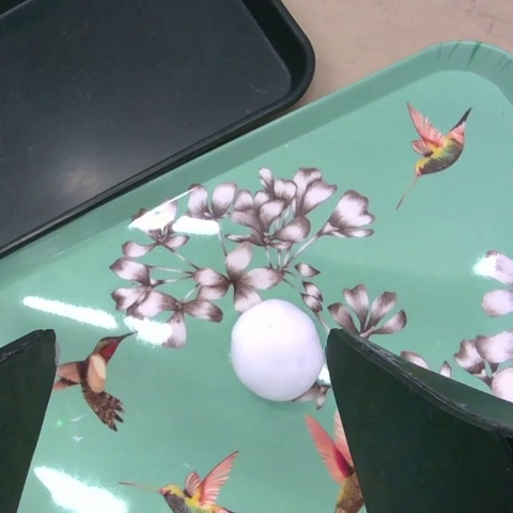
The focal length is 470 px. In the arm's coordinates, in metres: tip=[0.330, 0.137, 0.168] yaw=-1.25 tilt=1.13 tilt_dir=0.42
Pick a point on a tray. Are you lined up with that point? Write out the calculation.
Tray: pixel (455, 275)
Where the gripper would land, going straight down: (238, 375)
Error right in the image ≈ 0.131 m
Error up in the image ≈ 0.058 m
Image right, in the arm's axes = (cos(yaw), sin(yaw)) = (cos(-1.25), sin(-1.25)) = (0.315, -0.949)
Image up, in the arm's axes = (-sin(yaw), cos(yaw)) = (0.949, 0.315)
Move = error right · image right + error up · image up = 0.131 · (0.315, -0.949) + 0.058 · (0.949, 0.315) = (0.096, -0.106) m
New position = tip + move = (0.330, 0.137) + (0.096, -0.106) = (0.426, 0.031) m
Length of the move = √(0.096² + (-0.106)²) = 0.143 m
Lined up (within 0.02 m)? 0.143 ≥ 0.02, so no
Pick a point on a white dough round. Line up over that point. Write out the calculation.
White dough round: pixel (276, 346)
Where the gripper would land, going straight down: (238, 375)
Error right in the image ≈ 0.023 m
Error up in the image ≈ 0.016 m
Image right, in the arm's axes = (cos(yaw), sin(yaw)) = (cos(-1.25), sin(-1.25)) = (0.315, -0.949)
Image up, in the arm's axes = (-sin(yaw), cos(yaw)) = (0.949, 0.315)
Move = error right · image right + error up · image up = 0.023 · (0.315, -0.949) + 0.016 · (0.949, 0.315) = (0.022, -0.017) m
New position = tip + move = (0.330, 0.137) + (0.022, -0.017) = (0.352, 0.120) m
Length of the move = √(0.022² + (-0.017)²) = 0.028 m
Lined up before moving (within 0.02 m)? 0.028 ≥ 0.02, so no
